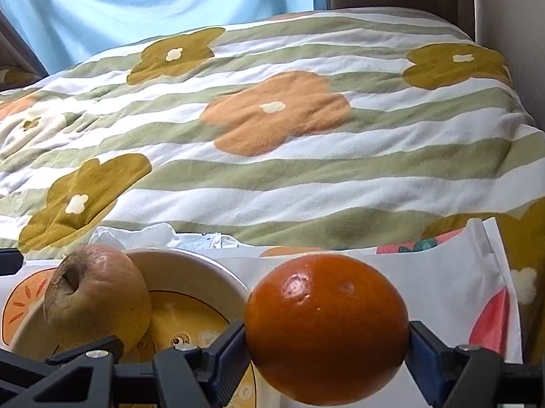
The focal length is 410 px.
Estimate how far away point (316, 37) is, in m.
0.940
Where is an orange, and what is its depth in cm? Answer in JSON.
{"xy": [327, 324], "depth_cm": 11.7}
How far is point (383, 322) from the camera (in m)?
0.120
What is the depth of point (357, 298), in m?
0.121
